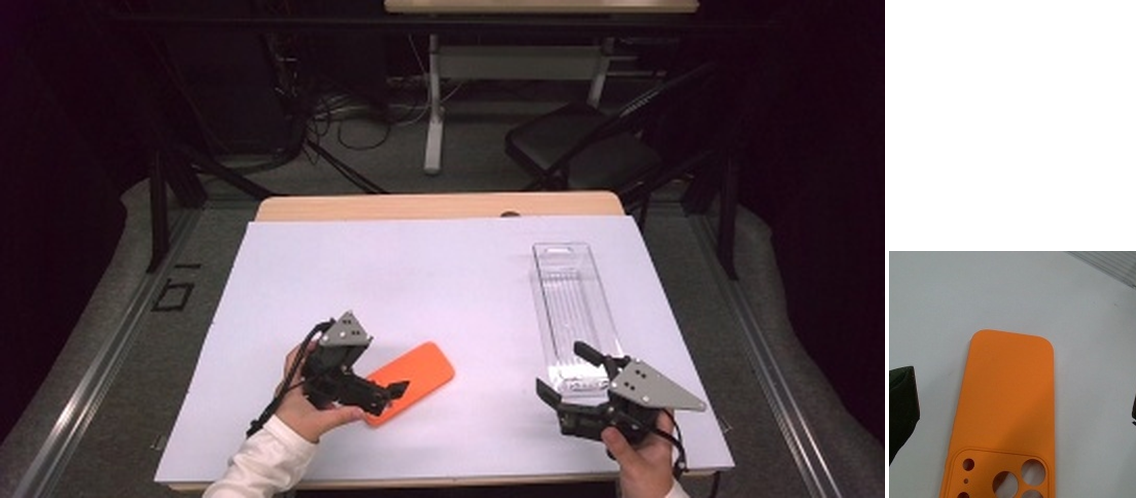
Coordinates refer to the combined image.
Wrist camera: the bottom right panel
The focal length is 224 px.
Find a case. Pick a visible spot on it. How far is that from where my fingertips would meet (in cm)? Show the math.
Where the fingertips would meet: at (1031, 378), depth ≈ 11.2 cm
Case: at (1006, 417), depth ≈ 16.7 cm
Ahead = object depth - fingertip depth = 16.7 - 11.2 = 5.5 cm
Right of the fingertips ≈ -1.3 cm
Down from the fingertips ≈ 3.0 cm
Distance = √(ahead² + right² + down²) = √(5.5² + (-1.3)² + 3.0²) = 6.4 cm
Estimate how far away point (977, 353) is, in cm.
19.1
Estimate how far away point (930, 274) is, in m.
0.247
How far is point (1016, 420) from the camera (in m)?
0.167
